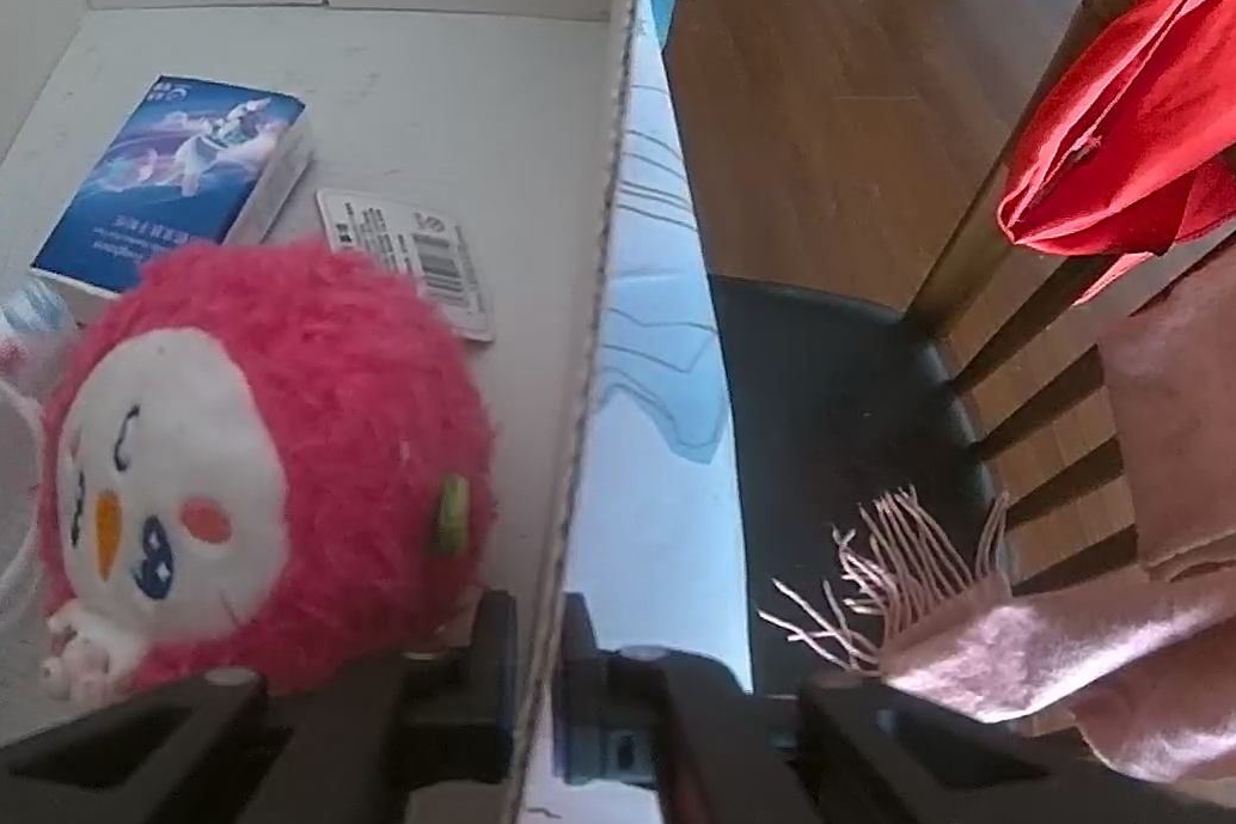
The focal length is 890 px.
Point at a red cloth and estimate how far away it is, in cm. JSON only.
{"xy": [1121, 166], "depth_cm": 36.2}
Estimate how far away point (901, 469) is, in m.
0.567
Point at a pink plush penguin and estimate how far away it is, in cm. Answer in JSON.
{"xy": [264, 435], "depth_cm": 13.0}
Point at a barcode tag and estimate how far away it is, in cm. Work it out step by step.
Pixel: (410, 242)
Endpoints: (324, 189), (483, 295)
Size in pixels = sqrt((483 - 324)^2 + (295 - 189)^2) = 191 px
Actual size: about 5.0 cm
Depth = focal length * actual size / size in pixels = 890 * 5.0 / 191 = 23.3 cm
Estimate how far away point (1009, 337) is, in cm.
54.3
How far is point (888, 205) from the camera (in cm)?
119.9
